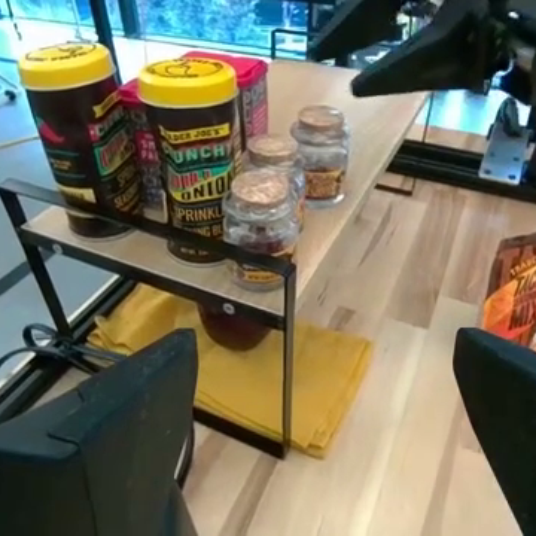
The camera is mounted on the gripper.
Using column numbers that increase to the right, is the column of the orange foil packet at 532,258 the smaller number compared with the cork-topped jar at 320,128?

no

The orange foil packet at 532,258 is not as close as the cork-topped jar at 320,128 to which side edge of the photo, right or left?

left

